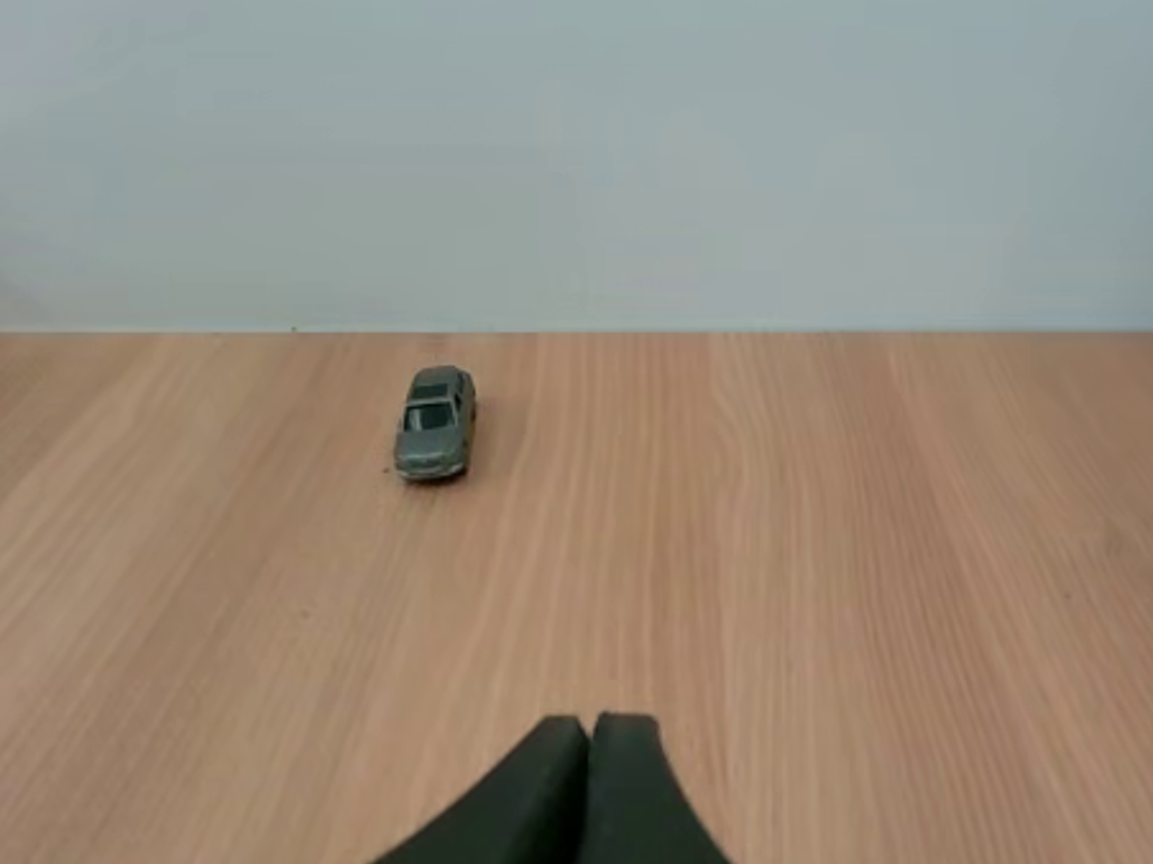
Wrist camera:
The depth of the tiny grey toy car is 38.5 centimeters.
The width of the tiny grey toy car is 2.7 centimeters.
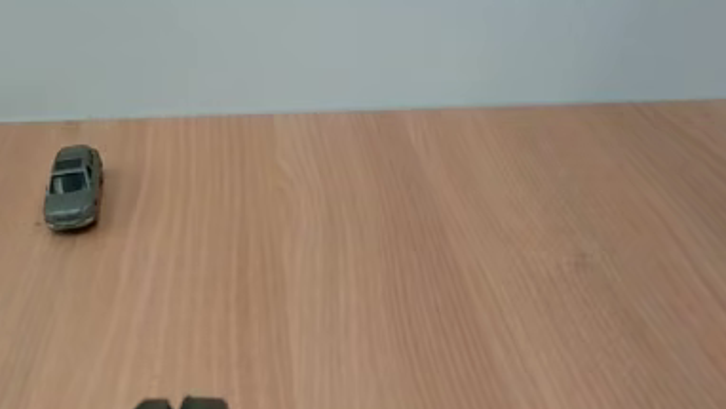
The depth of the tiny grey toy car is 38.5 centimeters.
